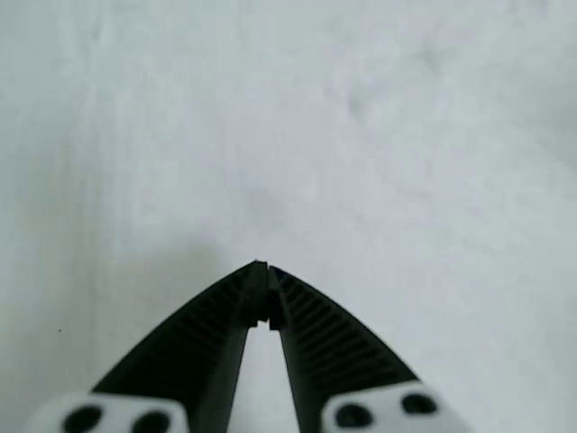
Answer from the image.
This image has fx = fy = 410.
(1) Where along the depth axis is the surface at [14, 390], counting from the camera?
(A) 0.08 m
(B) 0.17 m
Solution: B
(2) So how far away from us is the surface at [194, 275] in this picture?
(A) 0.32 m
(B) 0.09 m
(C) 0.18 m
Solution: C
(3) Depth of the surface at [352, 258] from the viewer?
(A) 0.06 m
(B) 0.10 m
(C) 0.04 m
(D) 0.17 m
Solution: D
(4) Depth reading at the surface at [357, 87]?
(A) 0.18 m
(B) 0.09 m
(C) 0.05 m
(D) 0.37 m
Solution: A
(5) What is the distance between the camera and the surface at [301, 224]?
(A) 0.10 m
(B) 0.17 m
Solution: B
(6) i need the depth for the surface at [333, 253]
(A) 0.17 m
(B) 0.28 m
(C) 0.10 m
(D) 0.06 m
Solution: A
